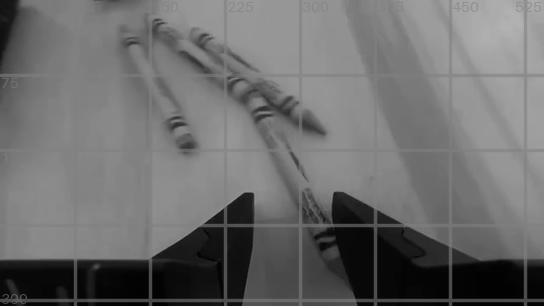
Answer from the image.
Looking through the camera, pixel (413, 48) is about 14.3 cm away.
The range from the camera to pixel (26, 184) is 12.8 cm.
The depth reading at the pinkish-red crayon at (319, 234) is 10.6 cm.
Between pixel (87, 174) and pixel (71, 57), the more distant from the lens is pixel (71, 57).
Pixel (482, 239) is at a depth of 10.6 cm.
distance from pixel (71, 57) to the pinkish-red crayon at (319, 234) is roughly 16.8 cm
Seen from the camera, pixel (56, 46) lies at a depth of 16.2 cm.
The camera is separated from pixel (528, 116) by 12.4 cm.
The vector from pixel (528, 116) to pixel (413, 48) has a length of 6.0 cm.
